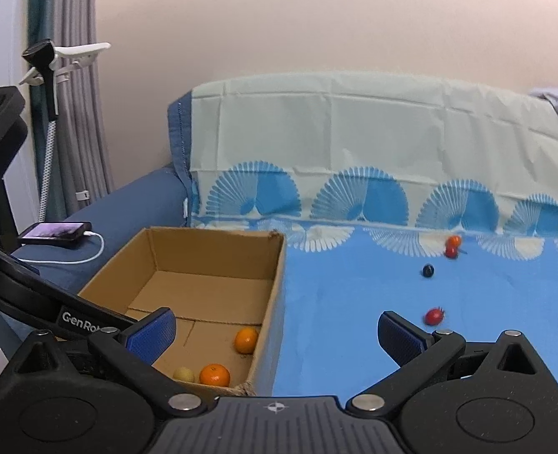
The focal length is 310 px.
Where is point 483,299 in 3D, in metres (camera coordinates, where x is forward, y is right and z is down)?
(0.532, 0.424, 0.145)

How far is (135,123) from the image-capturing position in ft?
3.520

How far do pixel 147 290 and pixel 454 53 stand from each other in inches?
42.56

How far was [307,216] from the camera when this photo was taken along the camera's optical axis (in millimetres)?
866

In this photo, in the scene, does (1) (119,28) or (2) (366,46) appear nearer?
(2) (366,46)

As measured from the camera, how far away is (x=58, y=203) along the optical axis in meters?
0.880

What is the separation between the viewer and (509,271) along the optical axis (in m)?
0.605

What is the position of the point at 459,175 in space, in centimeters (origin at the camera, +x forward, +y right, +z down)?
(76.8, 51.1, -15.0)

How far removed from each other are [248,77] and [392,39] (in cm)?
46.2

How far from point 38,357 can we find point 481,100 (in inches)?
39.74

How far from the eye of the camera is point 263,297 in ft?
1.809

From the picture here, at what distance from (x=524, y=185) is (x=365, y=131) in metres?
0.533

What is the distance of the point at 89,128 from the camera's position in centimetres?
100.3

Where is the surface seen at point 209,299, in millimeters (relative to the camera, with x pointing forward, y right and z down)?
(550, -127, 132)

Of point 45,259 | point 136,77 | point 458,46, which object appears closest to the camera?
point 45,259

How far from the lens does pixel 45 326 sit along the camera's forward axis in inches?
4.07

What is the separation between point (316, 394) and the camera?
38.7cm

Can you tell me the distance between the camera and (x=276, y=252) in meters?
0.574

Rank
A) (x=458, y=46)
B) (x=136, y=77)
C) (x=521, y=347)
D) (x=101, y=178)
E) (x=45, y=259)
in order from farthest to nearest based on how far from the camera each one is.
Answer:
1. (x=101, y=178)
2. (x=136, y=77)
3. (x=458, y=46)
4. (x=45, y=259)
5. (x=521, y=347)

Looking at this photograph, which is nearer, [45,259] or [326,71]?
[45,259]

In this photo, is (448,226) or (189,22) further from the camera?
(189,22)

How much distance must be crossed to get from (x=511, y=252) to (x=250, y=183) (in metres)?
0.763

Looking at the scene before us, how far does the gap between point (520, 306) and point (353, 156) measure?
564mm
